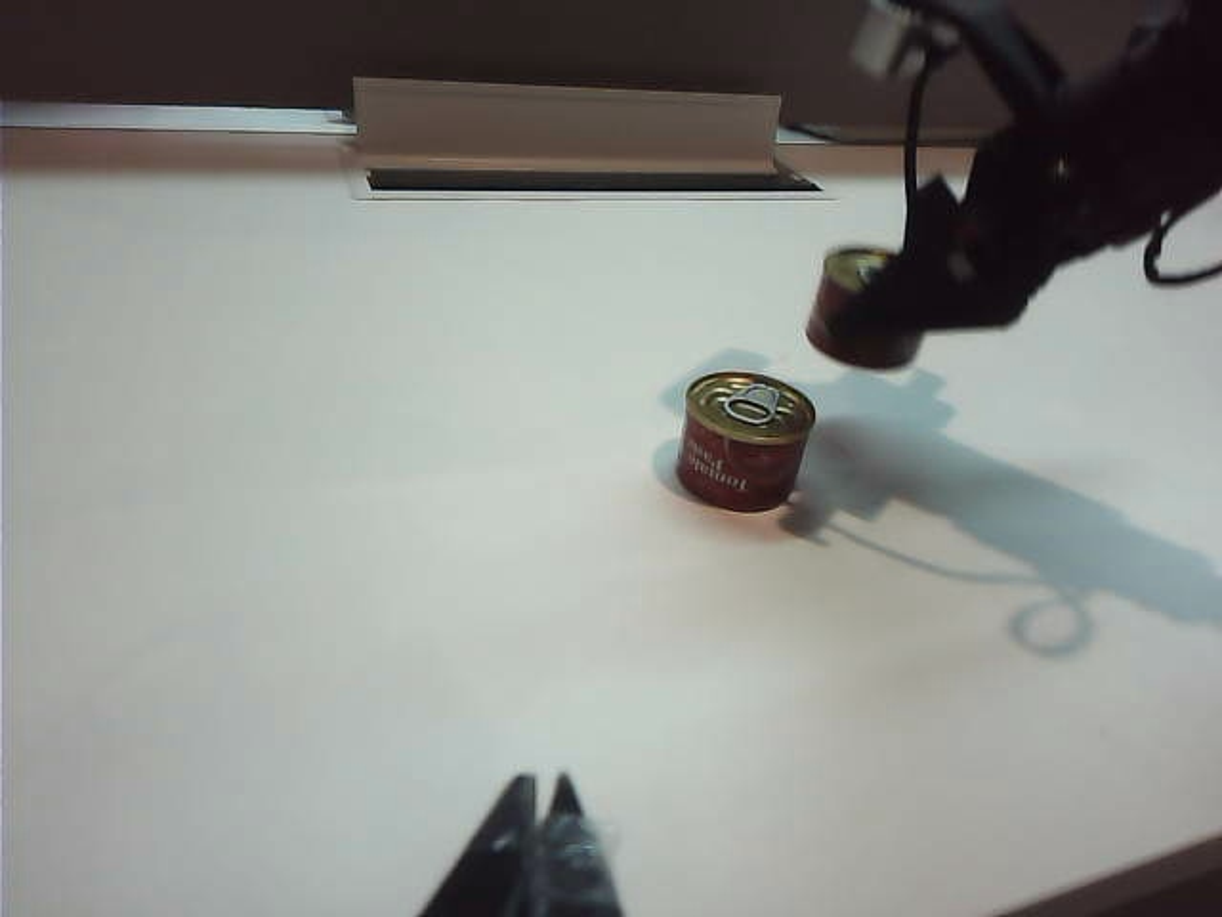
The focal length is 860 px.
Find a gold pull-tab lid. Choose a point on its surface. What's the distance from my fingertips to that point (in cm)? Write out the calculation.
Where the fingertips would meet: pixel (542, 808), depth ~ 9.5 cm
Gold pull-tab lid: pixel (749, 440), depth ~ 34.4 cm
Forward = object depth - fingertip depth = 34.4 - 9.5 = 24.9 cm
Right of the fingertips ~ 5.8 cm
Down from the fingertips ~ -4.6 cm
Distance = sqrt(forward**2 + right**2 + down**2) = sqrt(24.9**2 + 5.8**2 + (-4.6)**2) = 26.0 cm
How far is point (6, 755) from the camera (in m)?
0.238
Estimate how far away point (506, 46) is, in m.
0.722
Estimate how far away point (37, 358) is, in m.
0.401
